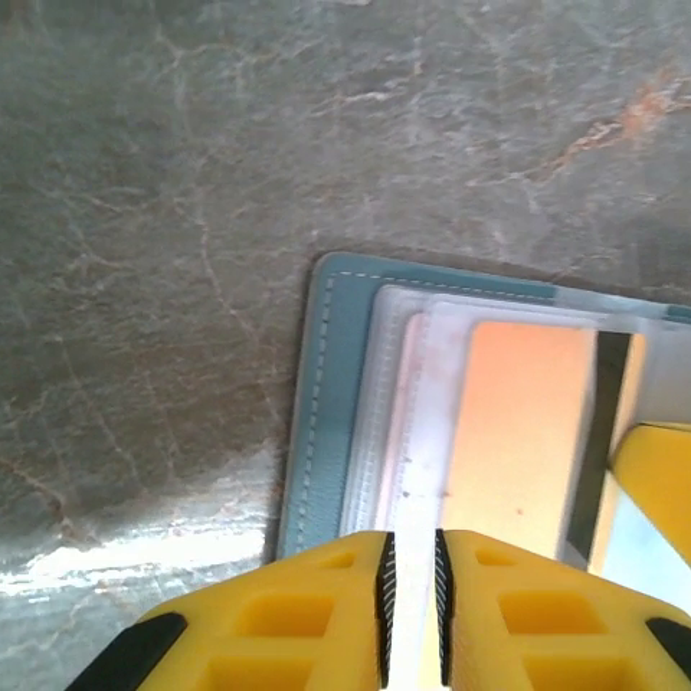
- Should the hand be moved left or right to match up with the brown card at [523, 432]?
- right
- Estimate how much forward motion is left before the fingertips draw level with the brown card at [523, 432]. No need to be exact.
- approx. 4 cm
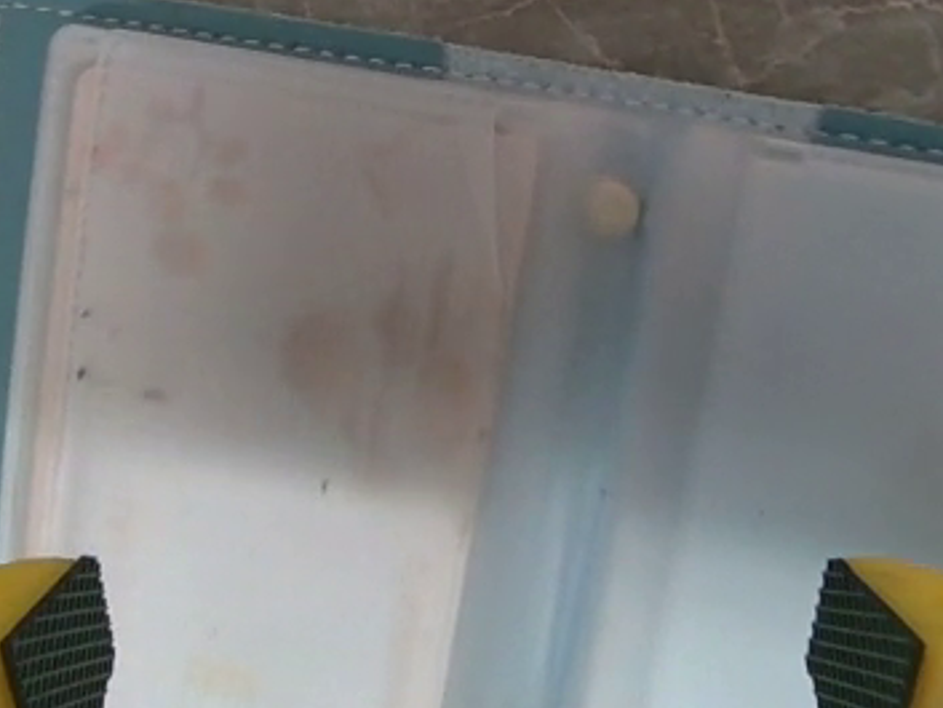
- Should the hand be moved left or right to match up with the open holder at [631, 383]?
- right
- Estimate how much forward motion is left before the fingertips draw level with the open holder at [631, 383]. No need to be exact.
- approx. 3 cm
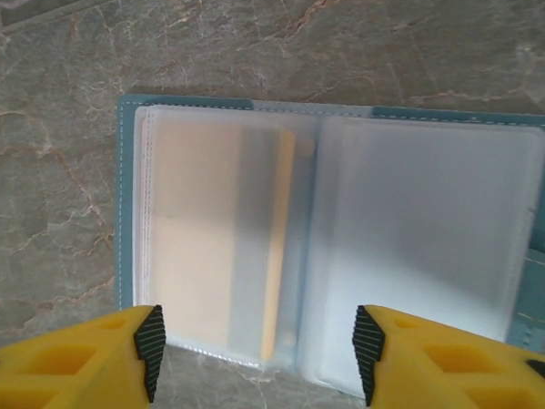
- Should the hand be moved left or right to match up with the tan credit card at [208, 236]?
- left
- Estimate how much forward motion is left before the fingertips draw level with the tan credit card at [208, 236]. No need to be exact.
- approx. 4 cm
